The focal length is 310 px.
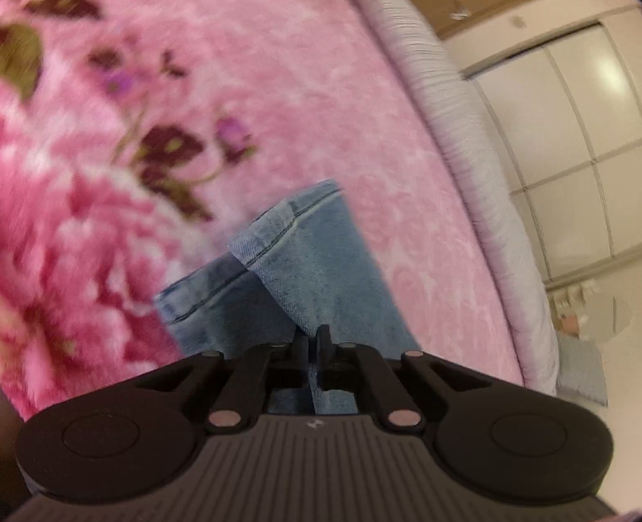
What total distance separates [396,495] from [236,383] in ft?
0.163

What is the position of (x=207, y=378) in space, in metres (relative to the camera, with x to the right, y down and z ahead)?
(-0.032, 0.033, 0.078)

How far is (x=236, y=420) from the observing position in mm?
60

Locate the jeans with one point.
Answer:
[321, 265]

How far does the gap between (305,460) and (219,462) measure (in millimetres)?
16

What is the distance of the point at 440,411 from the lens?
2.62 inches

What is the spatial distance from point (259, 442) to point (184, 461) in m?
0.016

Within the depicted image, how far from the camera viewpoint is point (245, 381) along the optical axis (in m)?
0.076

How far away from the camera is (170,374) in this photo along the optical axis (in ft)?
0.255

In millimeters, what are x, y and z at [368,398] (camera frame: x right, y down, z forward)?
(12, 36, 75)

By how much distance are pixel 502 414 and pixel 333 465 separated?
41 millimetres

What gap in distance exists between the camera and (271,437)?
56 millimetres

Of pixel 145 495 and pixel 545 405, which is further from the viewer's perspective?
pixel 545 405

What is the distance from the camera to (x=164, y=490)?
0.122 feet

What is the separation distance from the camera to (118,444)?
0.146 ft

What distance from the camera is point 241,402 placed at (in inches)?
2.60

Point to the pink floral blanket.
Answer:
[247,75]

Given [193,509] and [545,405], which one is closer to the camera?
[193,509]
